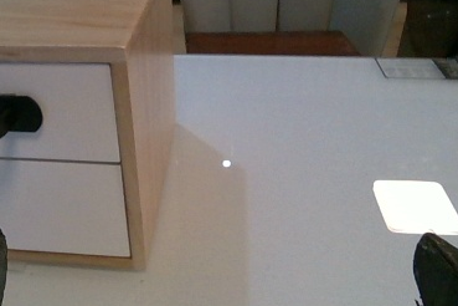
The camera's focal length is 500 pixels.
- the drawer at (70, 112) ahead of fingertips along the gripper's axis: 0.236 metres.
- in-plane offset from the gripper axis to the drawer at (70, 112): 0.079 metres to the left, 0.091 metres down.
